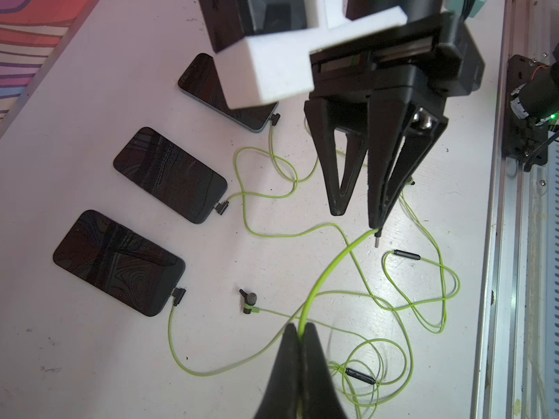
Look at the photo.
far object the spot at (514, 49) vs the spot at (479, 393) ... the spot at (514, 49)
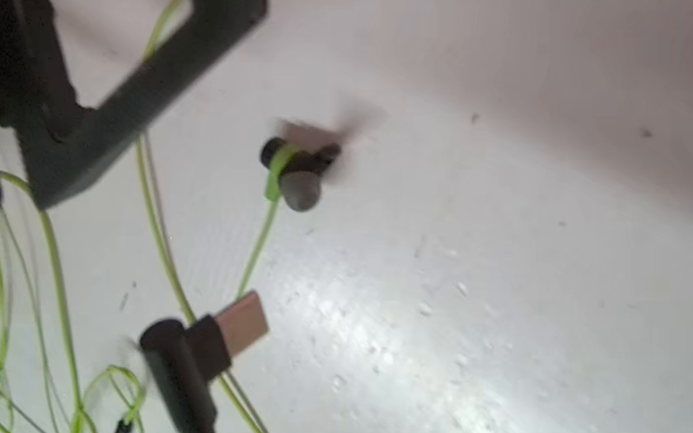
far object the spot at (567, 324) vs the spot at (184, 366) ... the spot at (567, 324)
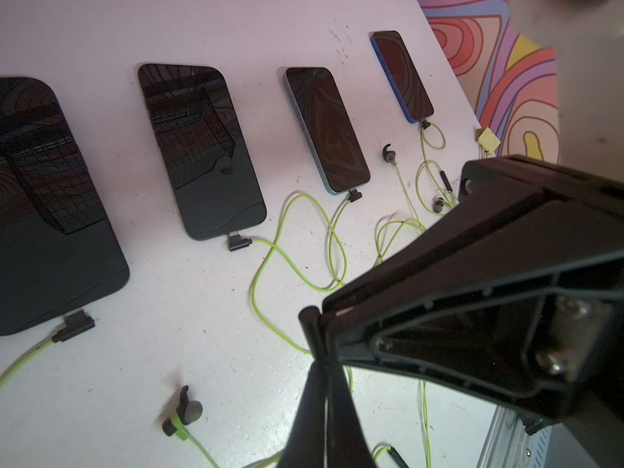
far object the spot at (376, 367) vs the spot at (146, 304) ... the spot at (146, 304)
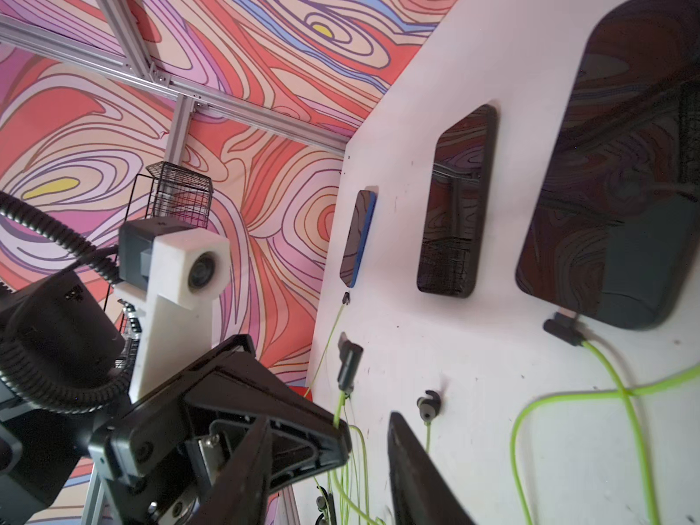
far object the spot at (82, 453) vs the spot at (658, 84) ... the spot at (82, 453)
